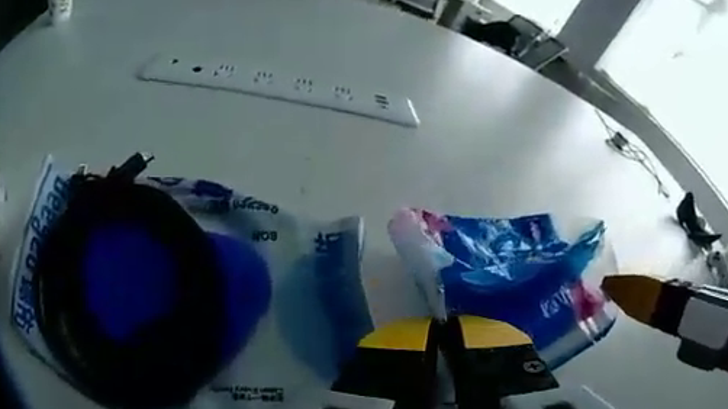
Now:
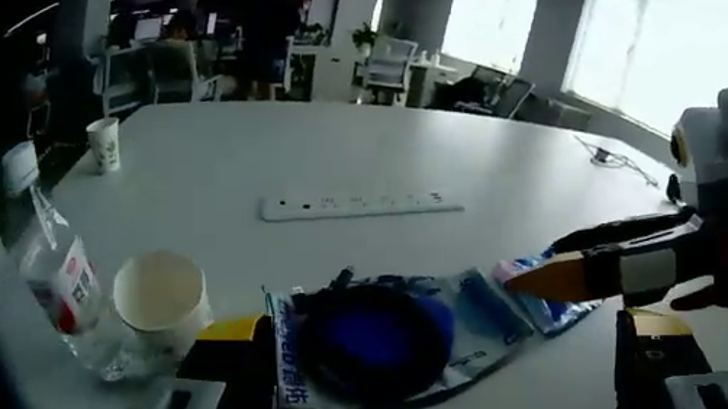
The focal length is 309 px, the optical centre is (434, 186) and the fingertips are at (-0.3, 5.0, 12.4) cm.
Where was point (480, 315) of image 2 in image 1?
[316, 313]
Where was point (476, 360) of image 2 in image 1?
[259, 402]
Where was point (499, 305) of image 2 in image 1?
[357, 307]
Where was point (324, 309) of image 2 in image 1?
[86, 207]
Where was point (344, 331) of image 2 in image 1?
[95, 253]
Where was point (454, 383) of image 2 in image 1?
out of view
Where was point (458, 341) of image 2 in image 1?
[254, 349]
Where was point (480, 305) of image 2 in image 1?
[327, 293]
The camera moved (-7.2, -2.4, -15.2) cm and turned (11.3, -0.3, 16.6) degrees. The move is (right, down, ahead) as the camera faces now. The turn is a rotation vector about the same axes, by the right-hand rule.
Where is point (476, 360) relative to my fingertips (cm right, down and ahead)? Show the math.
Match in image 1: (259, 402)
Lens distortion: too large to triangulate
Estimated depth ≈ 21.6 cm
Right of the camera ≈ 3.3 cm
Down from the camera ≈ 13.8 cm
From the fingertips = (right, down, depth) - fingertips = (3.3, 13.8, 21.6) - (-0.3, 5.0, 12.4) = (3.6, 8.8, 9.2) cm
Would the fingertips close on that exact spot? no
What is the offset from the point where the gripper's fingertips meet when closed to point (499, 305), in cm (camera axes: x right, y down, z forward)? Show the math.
Match in image 1: (357, 307)
Lens distortion: small
With the camera's turn undone = (357, 307) rotated by (-11.3, 0.3, -16.6) degrees = (402, 403)
Shift in y = 403 - 305 = 98 px
Pixels from centre = 403 - 186 = 217 px
Depth = (focal length × move down - pixels from centre × move ahead) / shift = (309 × (-2.4) - 217 × (-15.2)) / 98 = (-741.6 - (-3298.4)) / 98 = 2556.8 / 98 = 26.1 cm
Right of the camera ≈ 5.9 cm
Down from the camera ≈ 10.7 cm
From the fingertips = (right, down, depth) - fingertips = (5.9, 10.7, 26.1) - (-0.3, 5.0, 12.4) = (6.2, 5.7, 13.7) cm
Would the fingertips close on that exact spot? no
